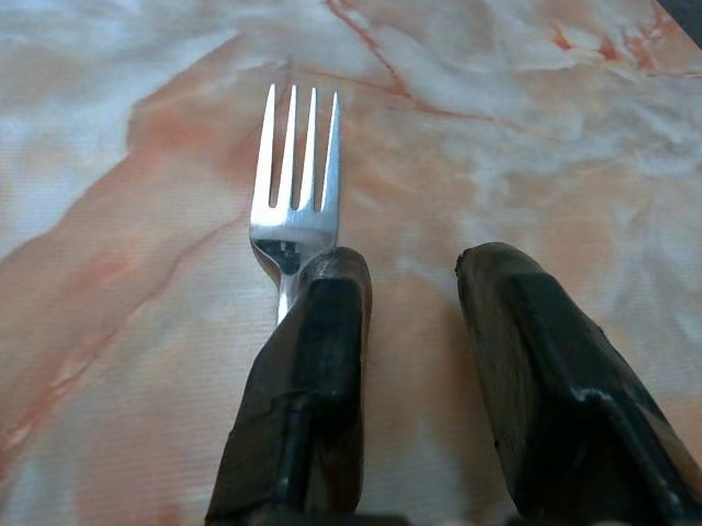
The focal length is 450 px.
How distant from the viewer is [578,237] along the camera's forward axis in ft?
0.454

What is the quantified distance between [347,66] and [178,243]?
9.7cm

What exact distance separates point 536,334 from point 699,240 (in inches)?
4.78

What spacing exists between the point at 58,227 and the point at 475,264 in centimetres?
10.3

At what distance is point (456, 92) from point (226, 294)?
0.118 meters

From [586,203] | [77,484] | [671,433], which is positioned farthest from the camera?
[586,203]

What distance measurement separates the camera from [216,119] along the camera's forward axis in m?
0.139

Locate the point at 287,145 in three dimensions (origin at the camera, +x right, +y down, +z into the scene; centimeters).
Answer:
(-2.0, -3.5, 13.7)

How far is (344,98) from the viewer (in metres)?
0.155

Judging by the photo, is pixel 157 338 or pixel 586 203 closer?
pixel 157 338

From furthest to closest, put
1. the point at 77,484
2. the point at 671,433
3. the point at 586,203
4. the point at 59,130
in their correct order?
the point at 586,203
the point at 59,130
the point at 77,484
the point at 671,433

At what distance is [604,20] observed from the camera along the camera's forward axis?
223mm

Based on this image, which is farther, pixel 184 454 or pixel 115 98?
pixel 115 98

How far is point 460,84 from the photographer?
17.2cm

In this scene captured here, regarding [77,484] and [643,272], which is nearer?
[77,484]

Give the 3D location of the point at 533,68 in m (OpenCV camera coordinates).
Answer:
(0.077, -0.081, 0.187)

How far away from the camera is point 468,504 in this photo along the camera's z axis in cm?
9.1

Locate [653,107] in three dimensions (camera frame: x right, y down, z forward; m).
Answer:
(0.128, -0.064, 0.187)

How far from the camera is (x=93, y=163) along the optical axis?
0.123m

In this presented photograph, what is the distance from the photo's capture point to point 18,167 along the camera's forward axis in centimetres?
11.8

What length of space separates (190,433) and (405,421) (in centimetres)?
4.6

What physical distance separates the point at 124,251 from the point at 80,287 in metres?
0.013

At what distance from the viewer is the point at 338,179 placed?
13.3 cm
